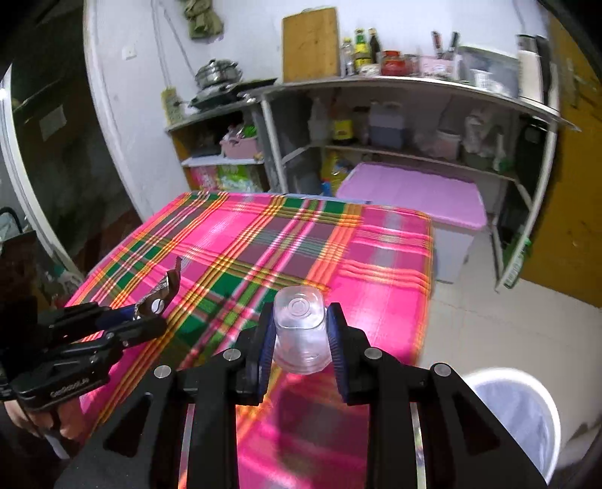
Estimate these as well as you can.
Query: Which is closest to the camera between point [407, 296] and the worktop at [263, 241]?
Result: point [407, 296]
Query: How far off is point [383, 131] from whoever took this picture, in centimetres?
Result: 84.4 centimetres
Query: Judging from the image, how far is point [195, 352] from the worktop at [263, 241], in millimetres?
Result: 183 millimetres
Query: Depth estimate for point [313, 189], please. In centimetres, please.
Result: 126.7 centimetres
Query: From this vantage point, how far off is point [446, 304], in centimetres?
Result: 72.8 centimetres
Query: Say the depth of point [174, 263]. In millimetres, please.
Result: 332 millimetres
